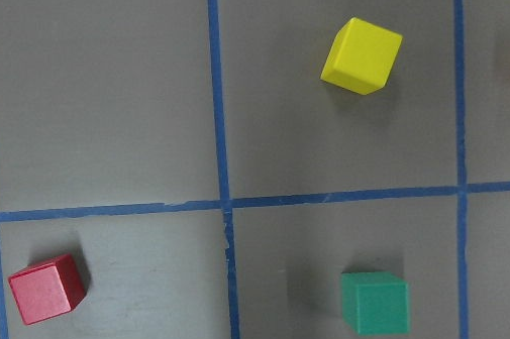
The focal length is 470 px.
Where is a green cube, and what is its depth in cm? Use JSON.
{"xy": [375, 296], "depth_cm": 43.7}
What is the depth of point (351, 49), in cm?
41.7
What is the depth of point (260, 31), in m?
0.463
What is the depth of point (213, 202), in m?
0.478
